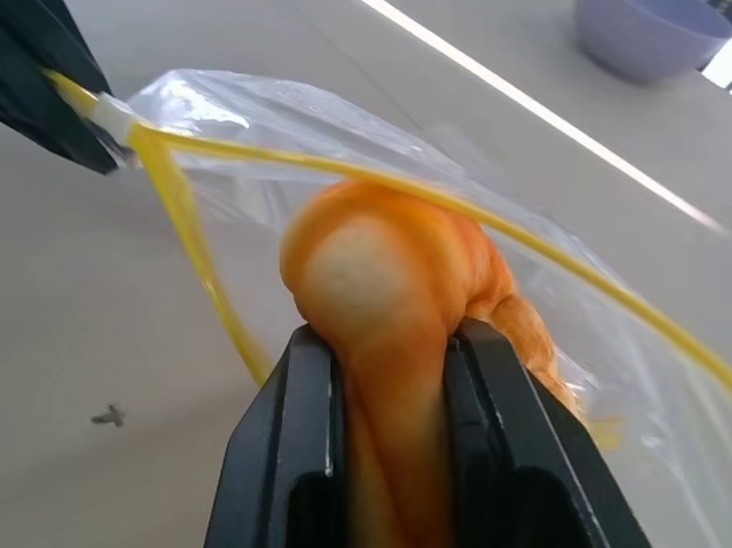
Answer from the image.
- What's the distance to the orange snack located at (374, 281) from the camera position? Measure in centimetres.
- 7.1 cm.
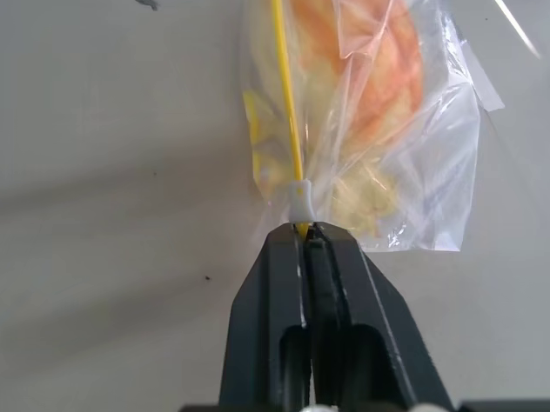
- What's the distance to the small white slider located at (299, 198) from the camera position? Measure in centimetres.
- 9.7 cm.
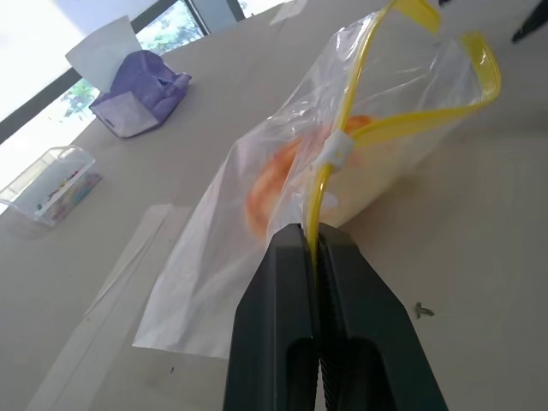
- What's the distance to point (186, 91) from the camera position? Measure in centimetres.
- 52.9 cm.
